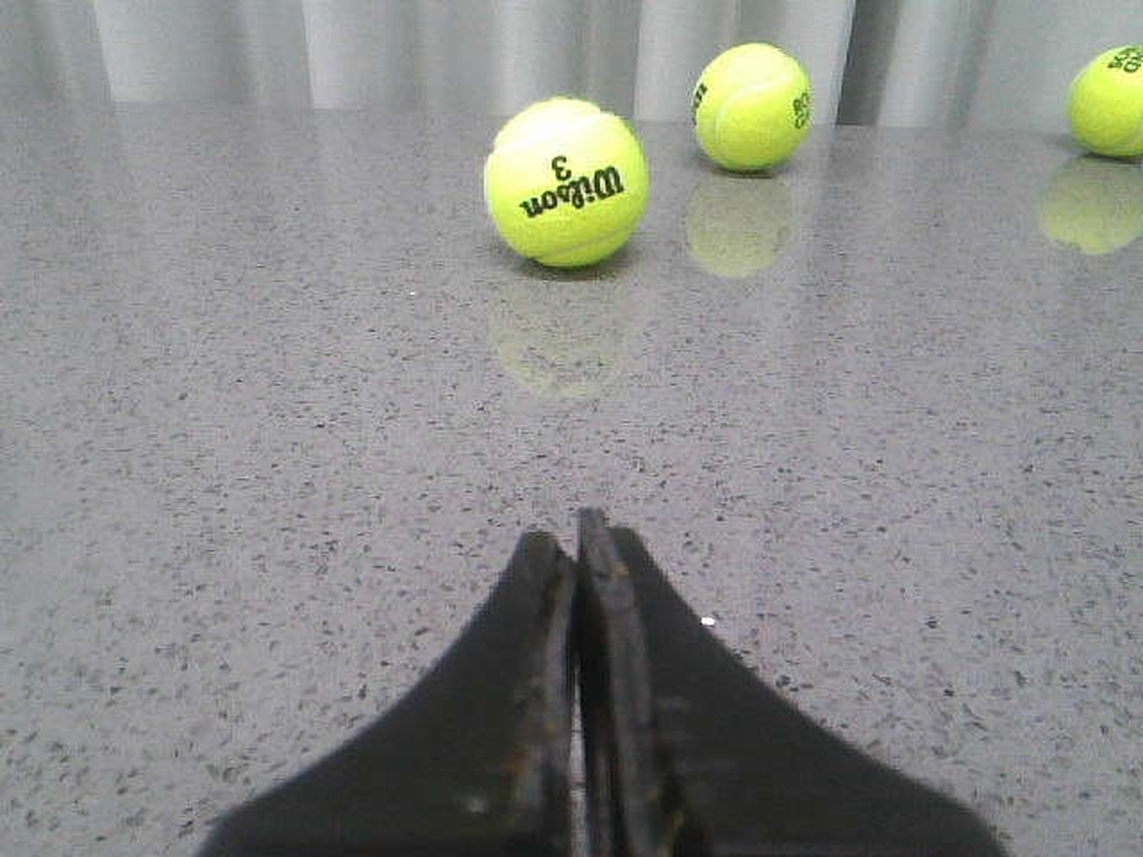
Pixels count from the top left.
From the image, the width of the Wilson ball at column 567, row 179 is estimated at 6.8 centimetres.
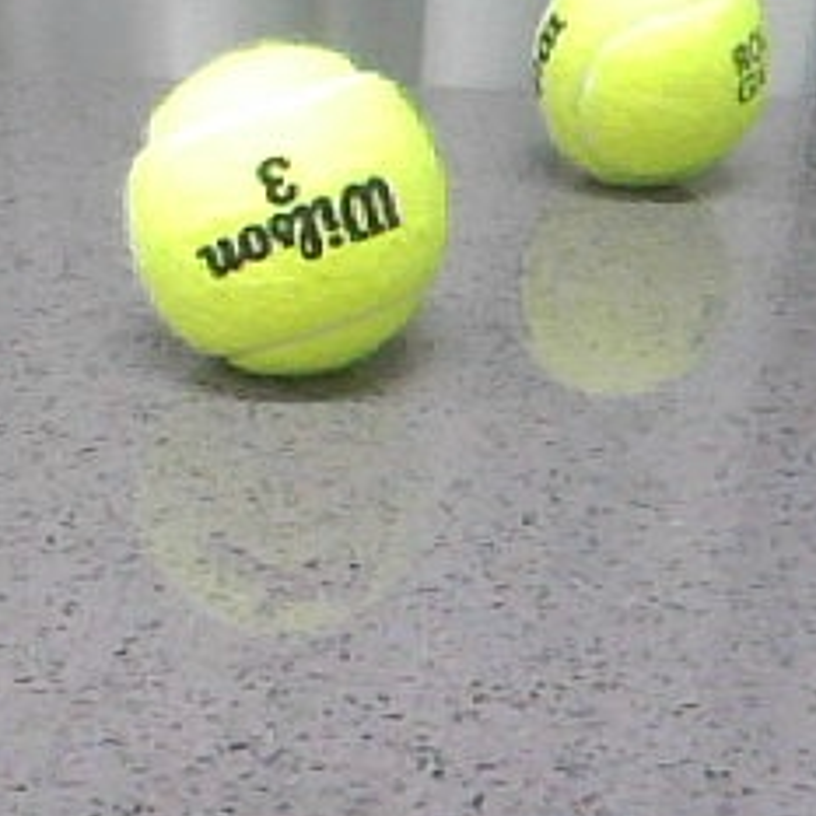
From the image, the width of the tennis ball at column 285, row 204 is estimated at 6.6 centimetres.
